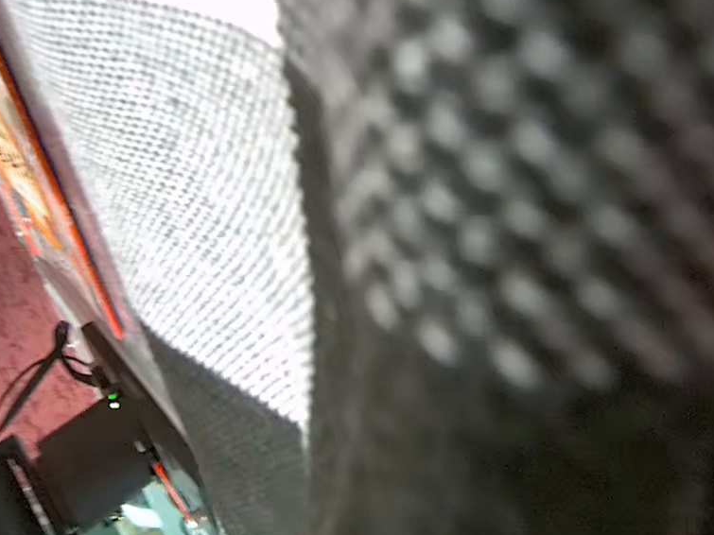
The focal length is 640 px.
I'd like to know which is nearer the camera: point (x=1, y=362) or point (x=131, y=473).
point (x=131, y=473)
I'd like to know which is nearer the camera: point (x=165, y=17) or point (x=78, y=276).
point (x=165, y=17)
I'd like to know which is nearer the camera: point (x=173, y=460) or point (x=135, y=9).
point (x=135, y=9)
